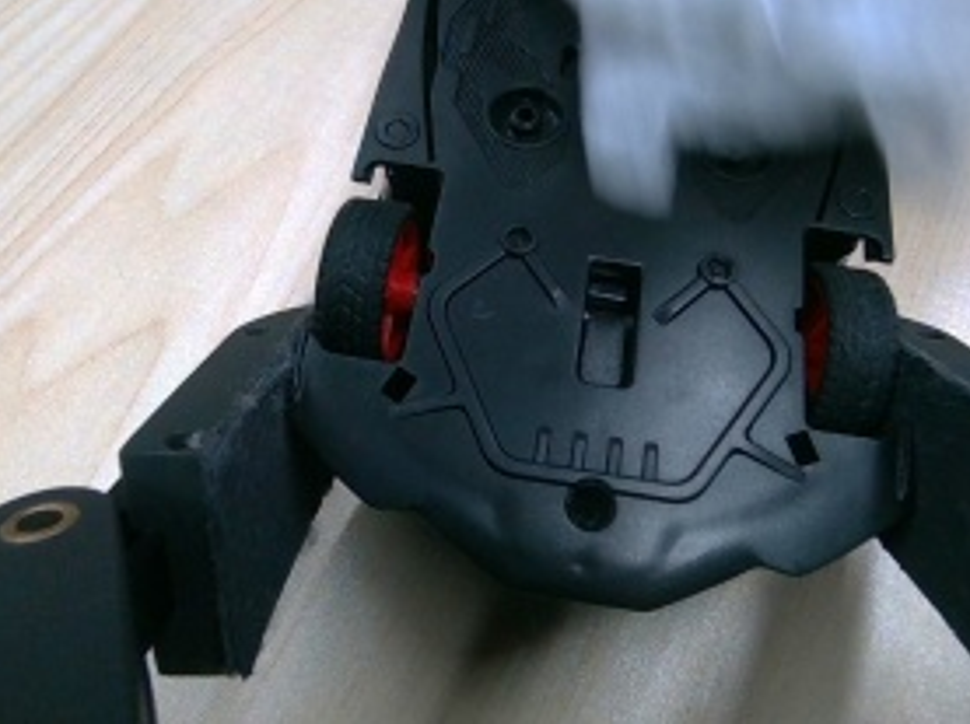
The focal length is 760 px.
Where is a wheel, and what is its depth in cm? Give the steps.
Location: (369, 281)
Edges: (353, 356), (384, 201)
Size in the image = √((384 - 353)² + (356 - 201)²) = 158 px
Physical size ≈ 1.7 cm
Depth = focal length · physical size / size in the image = 760 · 1.7 / 158 = 8.2 cm
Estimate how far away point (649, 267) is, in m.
0.079
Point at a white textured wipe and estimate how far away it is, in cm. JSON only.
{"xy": [758, 33], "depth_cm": 7.1}
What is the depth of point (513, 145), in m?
0.085
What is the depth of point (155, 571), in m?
0.061
